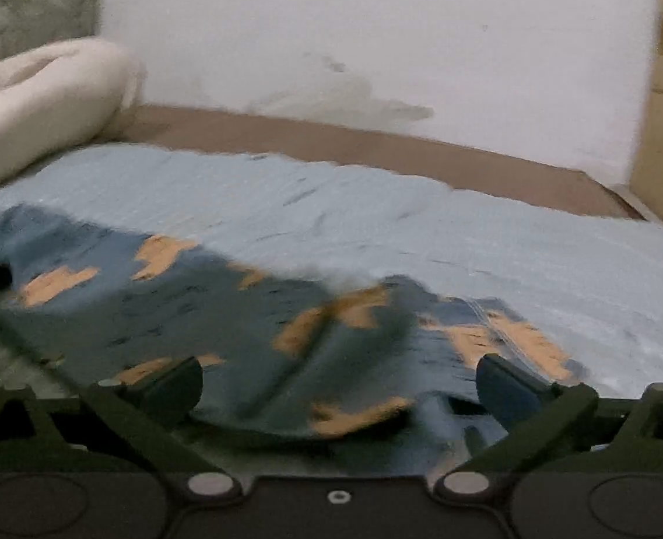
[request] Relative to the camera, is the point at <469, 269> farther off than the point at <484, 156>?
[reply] No.
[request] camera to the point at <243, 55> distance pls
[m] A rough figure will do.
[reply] Around 1.5m.
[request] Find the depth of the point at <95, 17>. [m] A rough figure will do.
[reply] Around 1.6m.
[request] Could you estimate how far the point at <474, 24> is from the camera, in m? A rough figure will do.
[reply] Around 1.2m.
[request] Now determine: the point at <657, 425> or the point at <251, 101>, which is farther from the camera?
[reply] The point at <251, 101>.
